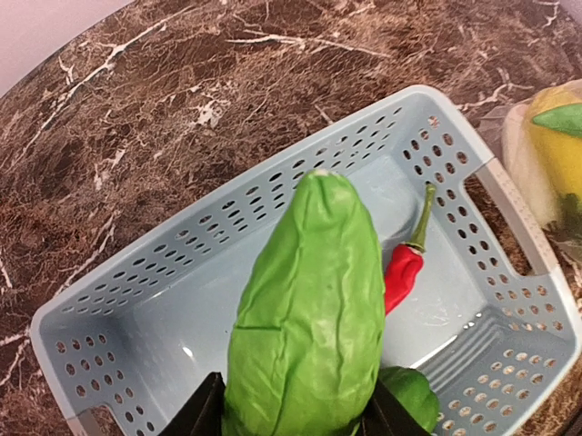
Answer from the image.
Input: Determine whether pixel (95, 249) is located at a distance greater than 30 cm from the camera.
Output: no
Input: How long would a straight line from pixel (195, 345) to pixel (67, 158) be (cm)? Just the number.
Output: 21.8
Input: Is pixel (195, 345) farther from the camera than pixel (326, 150), or is it the other way around?
Output: pixel (195, 345)
Input: What's nearer the camera in this picture, pixel (158, 329) or pixel (313, 363)?
Output: pixel (313, 363)
Input: Length of the straight line joining pixel (19, 150) and pixel (326, 150) (cm)? Just the number.
Output: 33.8
